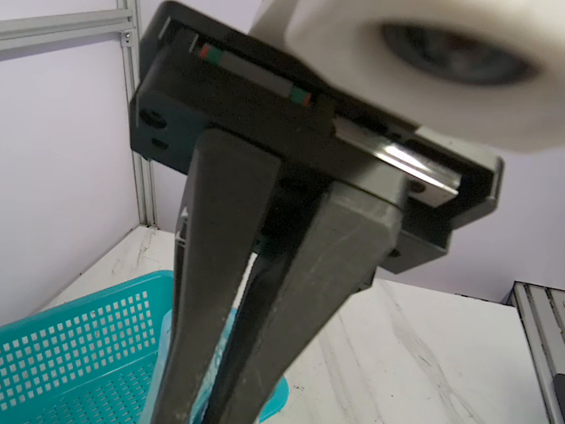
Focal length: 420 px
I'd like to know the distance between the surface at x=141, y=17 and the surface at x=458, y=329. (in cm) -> Estimated: 73.4 cm.
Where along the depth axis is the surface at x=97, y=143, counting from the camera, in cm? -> Depth: 74.6 cm.
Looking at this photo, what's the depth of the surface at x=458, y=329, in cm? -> It's 69.2 cm away.
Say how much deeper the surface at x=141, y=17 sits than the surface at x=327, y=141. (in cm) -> 66.8 cm.
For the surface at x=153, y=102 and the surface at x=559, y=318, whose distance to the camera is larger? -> Farther: the surface at x=559, y=318
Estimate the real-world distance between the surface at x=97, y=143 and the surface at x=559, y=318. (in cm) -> roughly 81.1 cm
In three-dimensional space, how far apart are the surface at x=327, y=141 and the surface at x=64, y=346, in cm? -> Straight line: 49.8 cm.
